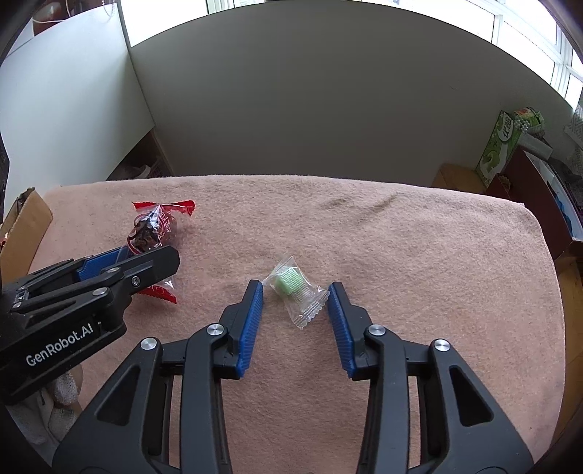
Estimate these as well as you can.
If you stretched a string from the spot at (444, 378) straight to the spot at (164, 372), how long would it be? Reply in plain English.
About 9.7 cm, straight-line.
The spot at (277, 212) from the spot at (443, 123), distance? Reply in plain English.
Roughly 61.1 cm.
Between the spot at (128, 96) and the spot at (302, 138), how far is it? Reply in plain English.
Around 58.3 cm, point to point.
